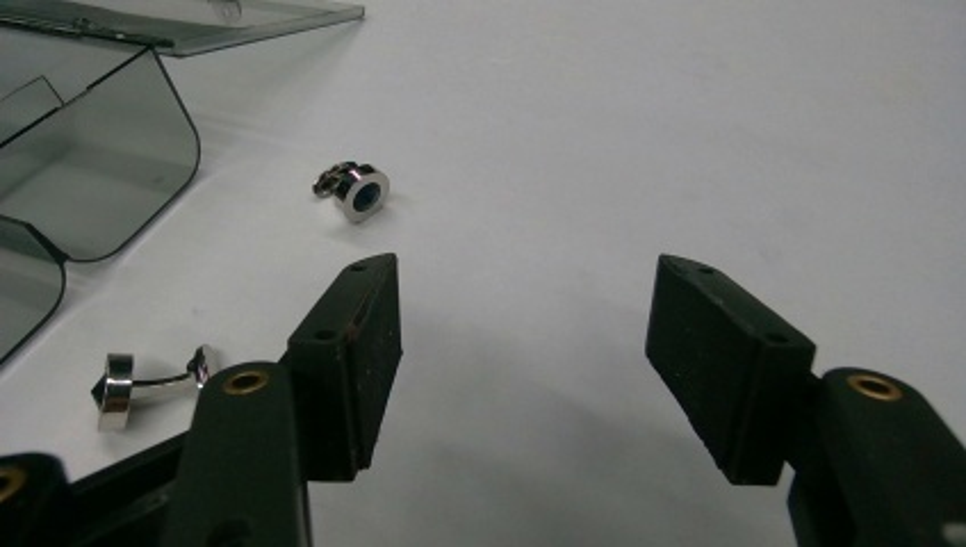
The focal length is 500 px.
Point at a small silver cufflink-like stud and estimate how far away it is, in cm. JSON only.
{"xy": [356, 183], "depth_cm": 14.8}
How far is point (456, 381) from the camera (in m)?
0.125
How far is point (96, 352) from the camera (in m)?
0.133
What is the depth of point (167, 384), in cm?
12.1
